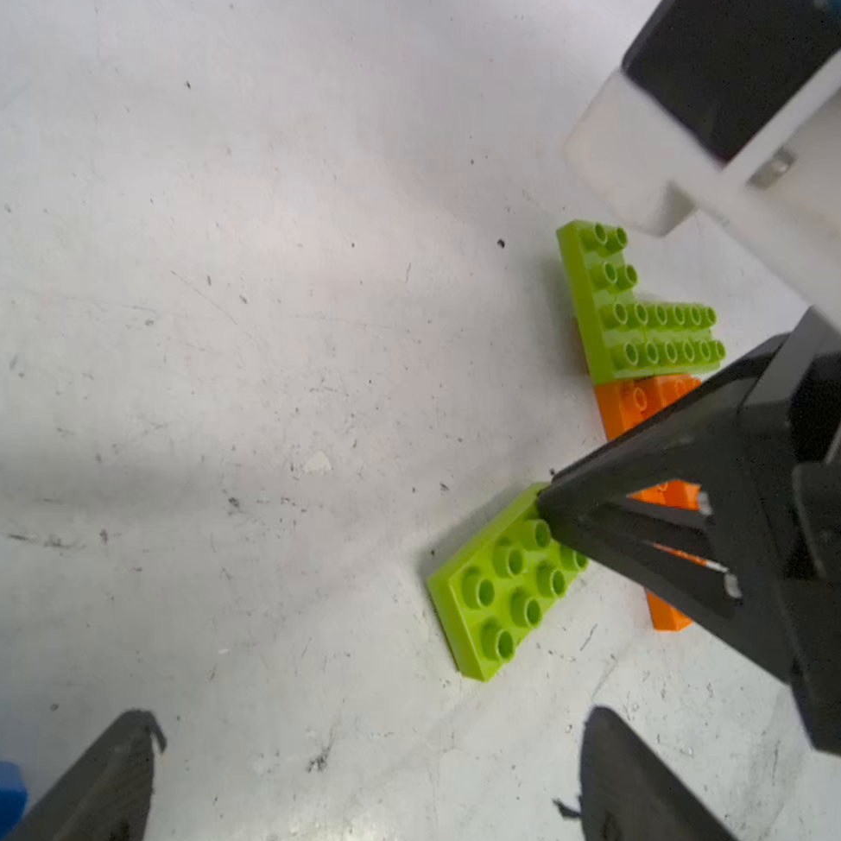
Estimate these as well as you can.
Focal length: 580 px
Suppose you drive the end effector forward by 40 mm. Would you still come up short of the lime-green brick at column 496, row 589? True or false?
True.
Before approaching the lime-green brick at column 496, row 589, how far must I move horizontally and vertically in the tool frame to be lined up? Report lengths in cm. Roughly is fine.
5 to the right and 4 down
